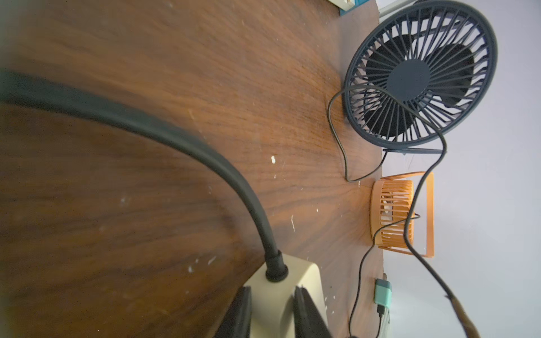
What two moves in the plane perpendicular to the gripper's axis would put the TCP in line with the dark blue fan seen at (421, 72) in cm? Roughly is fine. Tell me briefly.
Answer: 16 cm to the right and 9 cm up, roughly.
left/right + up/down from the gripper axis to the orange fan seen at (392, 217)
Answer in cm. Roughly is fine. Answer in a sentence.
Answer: Aligning the claw with the orange fan seen at (392, 217) in gripper coordinates takes 22 cm to the right and 12 cm down.
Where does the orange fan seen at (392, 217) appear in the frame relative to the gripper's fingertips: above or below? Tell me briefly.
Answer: In the frame, the orange fan seen at (392, 217) is above the gripper's fingertips.
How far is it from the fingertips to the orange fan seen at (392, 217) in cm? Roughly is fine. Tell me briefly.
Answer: 34 cm away.
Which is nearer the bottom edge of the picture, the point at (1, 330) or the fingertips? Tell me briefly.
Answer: The point at (1, 330) is nearer the bottom of the picture than the fingertips.
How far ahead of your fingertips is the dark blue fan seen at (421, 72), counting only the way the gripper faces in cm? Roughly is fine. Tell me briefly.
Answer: About 17 cm along the axis.
